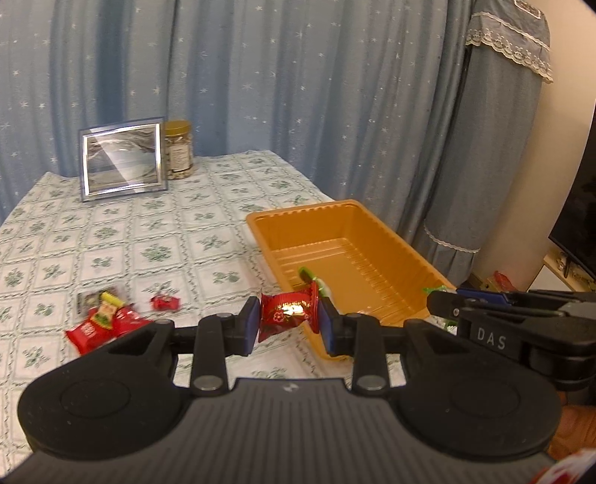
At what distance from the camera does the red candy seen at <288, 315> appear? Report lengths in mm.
Approximately 143 millimeters.
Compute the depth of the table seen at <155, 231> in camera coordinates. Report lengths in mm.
Roughly 463 millimeters from the viewpoint.
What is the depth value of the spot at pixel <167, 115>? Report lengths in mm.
It's 693 millimeters away.
